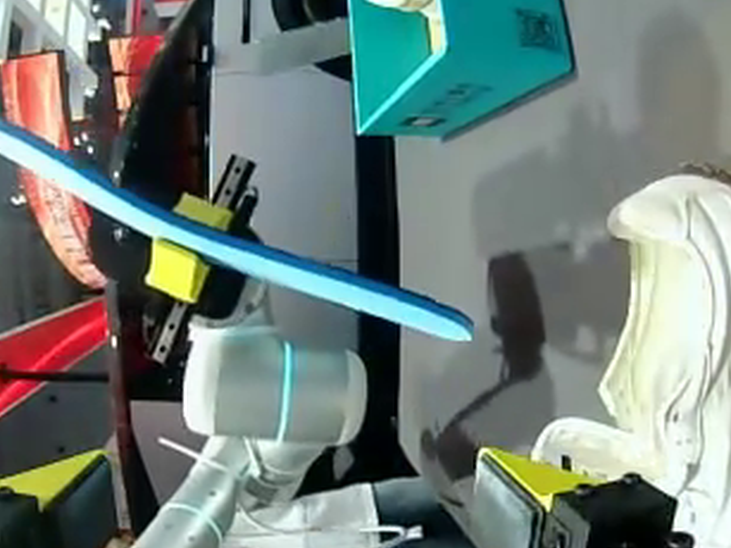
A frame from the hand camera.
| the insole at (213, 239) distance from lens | 7.9 inches |
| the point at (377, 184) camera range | 111.5 inches |
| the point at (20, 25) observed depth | 203.0 inches |
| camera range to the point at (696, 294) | 9.9 inches |
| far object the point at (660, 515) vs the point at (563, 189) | the point at (563, 189) |
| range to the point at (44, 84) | 200.4 inches |
